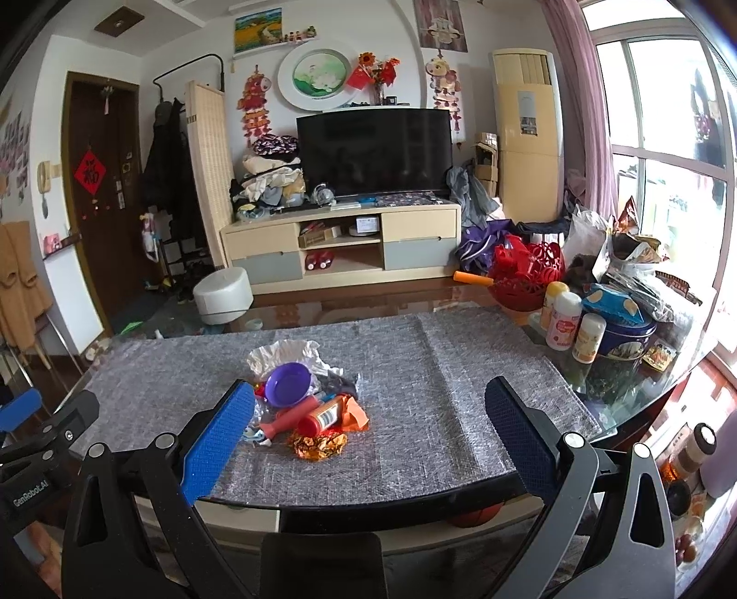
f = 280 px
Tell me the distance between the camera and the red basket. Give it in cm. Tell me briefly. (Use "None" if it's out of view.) 56.0 centimetres, roughly.
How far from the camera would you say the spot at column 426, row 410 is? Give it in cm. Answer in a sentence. I'd say 37.9 centimetres.
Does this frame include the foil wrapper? Yes.
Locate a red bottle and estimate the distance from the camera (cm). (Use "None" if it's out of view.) column 321, row 416, 31.6 centimetres
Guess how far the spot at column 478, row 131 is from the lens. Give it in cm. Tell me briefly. 182.2 centimetres.
